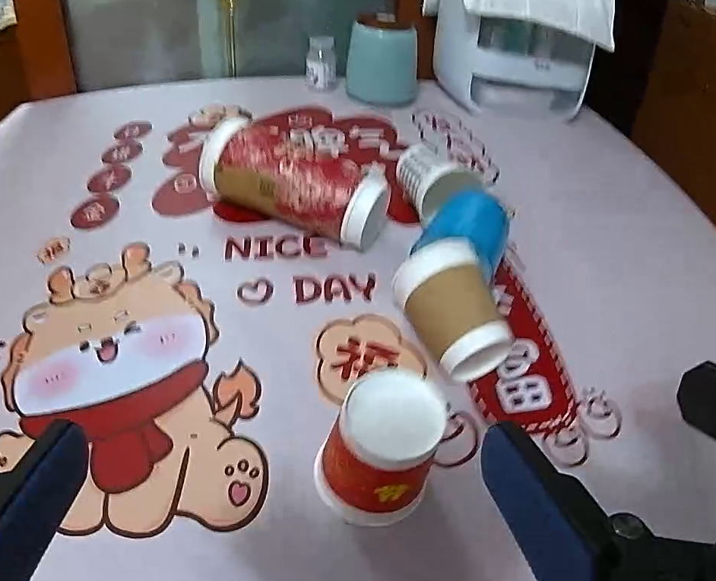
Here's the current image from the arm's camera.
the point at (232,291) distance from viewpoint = 38.1cm
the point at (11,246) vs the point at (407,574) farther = the point at (11,246)
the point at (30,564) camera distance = 6.4cm
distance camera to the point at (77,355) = 31.2cm
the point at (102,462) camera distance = 25.6cm
